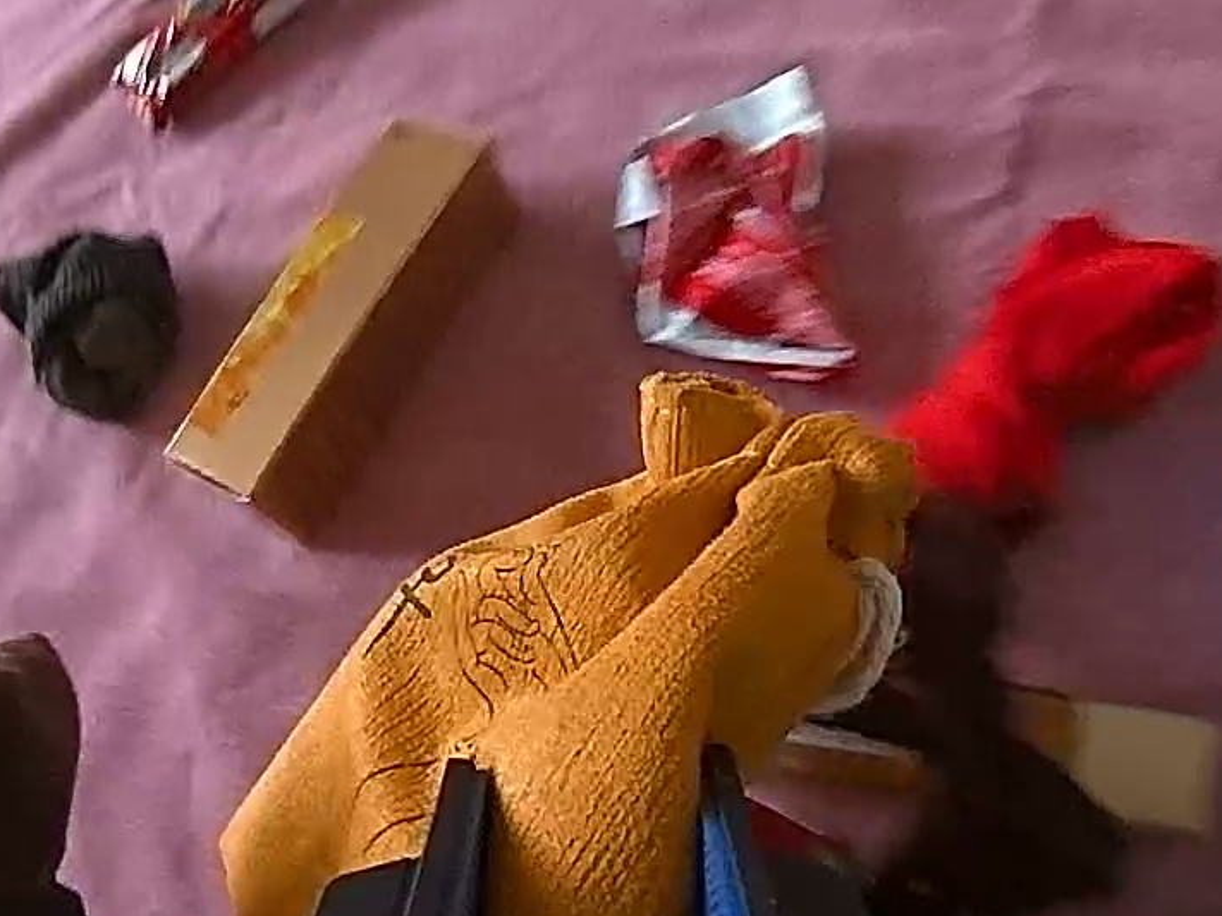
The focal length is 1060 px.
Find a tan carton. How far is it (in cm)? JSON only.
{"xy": [344, 327], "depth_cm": 27.4}
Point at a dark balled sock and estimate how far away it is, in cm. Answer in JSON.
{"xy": [88, 313], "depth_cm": 30.0}
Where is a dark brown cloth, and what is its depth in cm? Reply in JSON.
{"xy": [999, 760], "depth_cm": 19.7}
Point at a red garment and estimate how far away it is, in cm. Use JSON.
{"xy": [1083, 346], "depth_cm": 23.0}
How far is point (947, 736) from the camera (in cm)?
20.1
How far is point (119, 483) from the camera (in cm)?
31.7
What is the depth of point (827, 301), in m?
0.272
